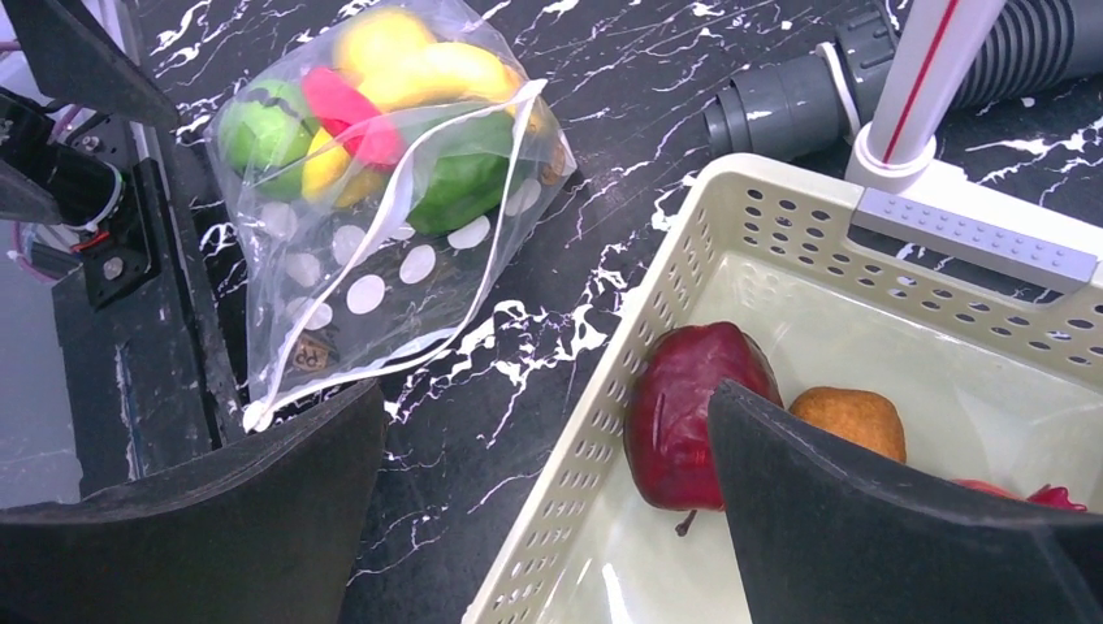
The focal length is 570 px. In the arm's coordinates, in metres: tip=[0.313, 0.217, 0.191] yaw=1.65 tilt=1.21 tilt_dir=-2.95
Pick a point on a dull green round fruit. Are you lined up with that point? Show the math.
Dull green round fruit: pixel (269, 124)
Going straight down, the gripper lands at: (618, 438)
Error right in the picture: about -0.206 m
Error up in the picture: about 0.200 m
Picture right, in the arm's axes = (cos(yaw), sin(yaw)) = (cos(1.65), sin(1.65)) = (-0.079, 0.997)
Picture up, in the arm's axes = (-sin(yaw), cos(yaw)) = (-0.997, -0.079)
Move = error right * picture right + error up * picture up = -0.206 * (-0.079, 0.997) + 0.200 * (-0.997, -0.079) = (-0.183, -0.221) m
New position = tip + move = (0.313, 0.217) + (-0.183, -0.221) = (0.130, -0.004) m
Distance to move = sqrt((-0.183)^2 + (-0.221)^2) = 0.287 m
Lined up (within 0.02 m)? 0.287 >= 0.02, so no
